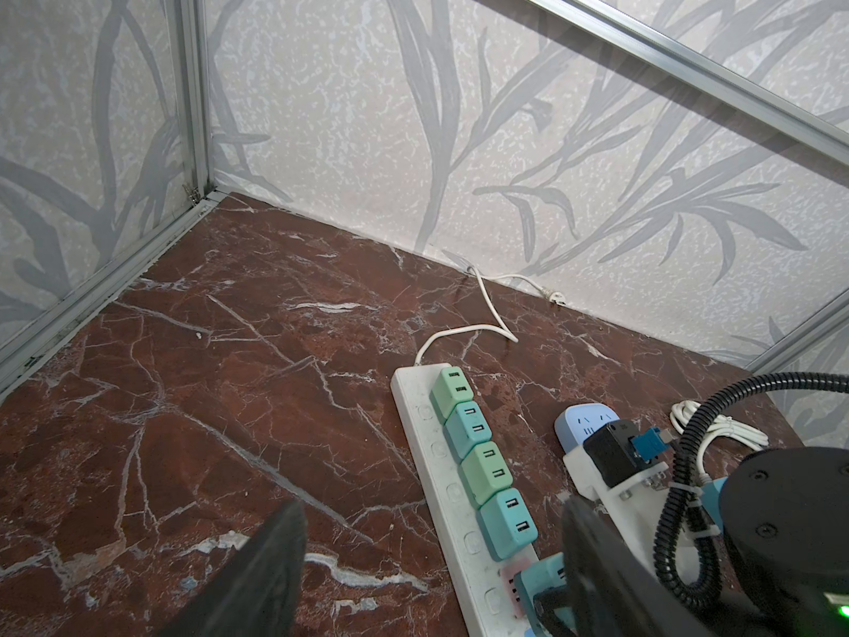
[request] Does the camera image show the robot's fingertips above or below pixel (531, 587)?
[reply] In the camera image, the robot's fingertips are above pixel (531, 587).
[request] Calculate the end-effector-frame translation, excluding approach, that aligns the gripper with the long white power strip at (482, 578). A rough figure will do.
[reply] Translate 44 millimeters right and 234 millimeters down.
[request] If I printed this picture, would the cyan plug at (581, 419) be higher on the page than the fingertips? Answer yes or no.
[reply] Yes.
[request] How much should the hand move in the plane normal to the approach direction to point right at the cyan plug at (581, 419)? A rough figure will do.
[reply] The sideways and vertical offset from the gripper's axis to the cyan plug at (581, 419) is 201 millimeters right and 237 millimeters down.
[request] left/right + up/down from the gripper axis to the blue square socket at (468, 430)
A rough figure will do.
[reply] Shift 37 millimeters right and 159 millimeters down.
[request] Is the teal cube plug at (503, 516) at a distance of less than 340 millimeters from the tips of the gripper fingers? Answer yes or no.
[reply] yes
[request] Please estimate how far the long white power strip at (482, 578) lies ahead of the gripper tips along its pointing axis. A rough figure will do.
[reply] 117 millimeters in the pointing direction.
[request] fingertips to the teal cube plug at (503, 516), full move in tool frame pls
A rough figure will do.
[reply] Move 62 millimeters right, 186 millimeters down and 136 millimeters forward.
